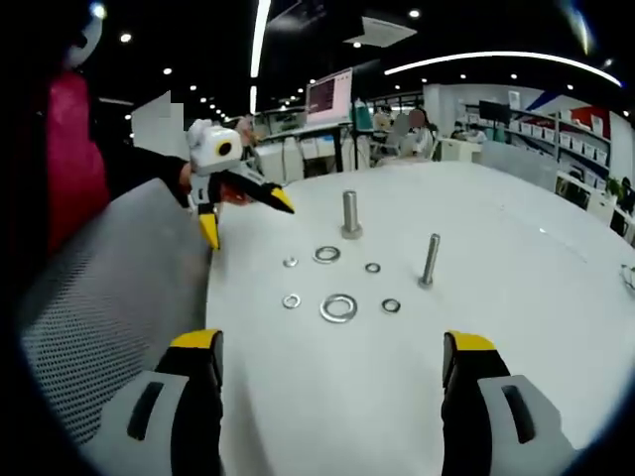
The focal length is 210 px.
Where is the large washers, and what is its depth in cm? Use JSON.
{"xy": [337, 308], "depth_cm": 19.8}
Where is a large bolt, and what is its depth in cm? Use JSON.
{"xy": [349, 214], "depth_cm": 29.4}
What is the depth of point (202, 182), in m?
0.27
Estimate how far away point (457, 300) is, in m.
0.18
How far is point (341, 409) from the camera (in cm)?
11.3
